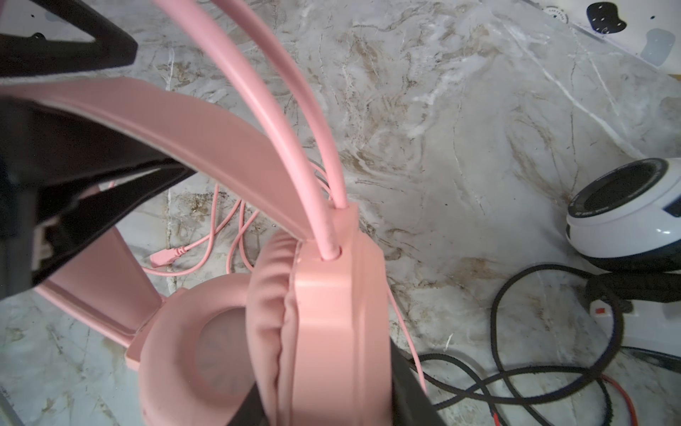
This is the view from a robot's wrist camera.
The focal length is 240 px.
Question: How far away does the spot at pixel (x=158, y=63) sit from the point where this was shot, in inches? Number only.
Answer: 12.4

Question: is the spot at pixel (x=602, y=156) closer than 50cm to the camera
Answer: Yes.

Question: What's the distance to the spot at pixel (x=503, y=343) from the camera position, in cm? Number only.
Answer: 22.8

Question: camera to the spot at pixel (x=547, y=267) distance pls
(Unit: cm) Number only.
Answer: 23.9

